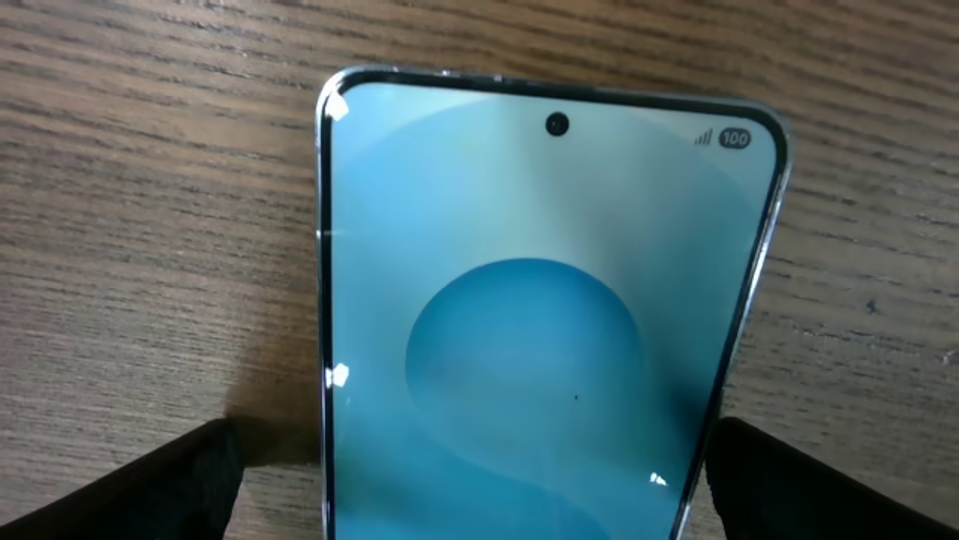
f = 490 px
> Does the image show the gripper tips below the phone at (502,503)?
no
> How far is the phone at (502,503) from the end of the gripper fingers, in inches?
0.5 in
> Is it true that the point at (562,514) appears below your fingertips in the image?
yes
